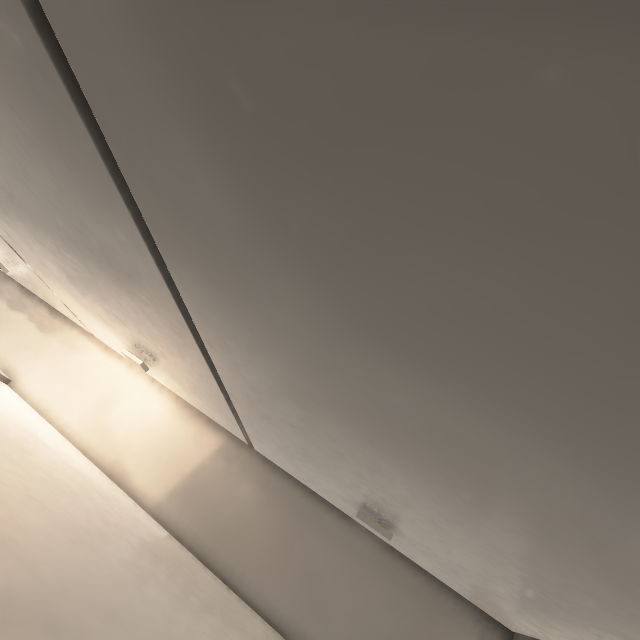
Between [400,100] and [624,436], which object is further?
[624,436]

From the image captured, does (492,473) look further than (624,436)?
Yes

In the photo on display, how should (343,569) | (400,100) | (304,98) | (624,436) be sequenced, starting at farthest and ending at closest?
(343,569) > (624,436) > (304,98) > (400,100)

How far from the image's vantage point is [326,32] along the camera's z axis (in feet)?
0.466

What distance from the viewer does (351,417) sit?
424 mm

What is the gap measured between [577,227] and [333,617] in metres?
1.052

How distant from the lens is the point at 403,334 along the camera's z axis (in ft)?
0.829

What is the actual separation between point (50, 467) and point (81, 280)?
41.2 centimetres

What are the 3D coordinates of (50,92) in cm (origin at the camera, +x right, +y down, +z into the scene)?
(-24.8, -21.0, 29.1)

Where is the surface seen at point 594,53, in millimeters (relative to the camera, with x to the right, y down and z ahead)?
(91, -89, 105)

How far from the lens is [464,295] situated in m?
0.197

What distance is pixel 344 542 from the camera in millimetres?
911

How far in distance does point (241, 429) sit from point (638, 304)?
943 millimetres

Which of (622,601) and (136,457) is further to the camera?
(136,457)

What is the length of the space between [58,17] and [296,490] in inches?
42.47

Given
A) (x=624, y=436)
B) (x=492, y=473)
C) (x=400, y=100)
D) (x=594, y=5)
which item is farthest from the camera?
(x=492, y=473)

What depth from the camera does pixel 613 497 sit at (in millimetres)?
248

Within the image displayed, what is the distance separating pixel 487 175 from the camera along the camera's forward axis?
0.146 metres

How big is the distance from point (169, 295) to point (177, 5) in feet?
1.235

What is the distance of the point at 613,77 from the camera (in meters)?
0.106

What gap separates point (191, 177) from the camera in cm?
26.4

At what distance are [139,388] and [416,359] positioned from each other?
1226 mm

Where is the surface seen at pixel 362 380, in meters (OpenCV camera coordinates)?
(0.046, 0.065, 0.340)
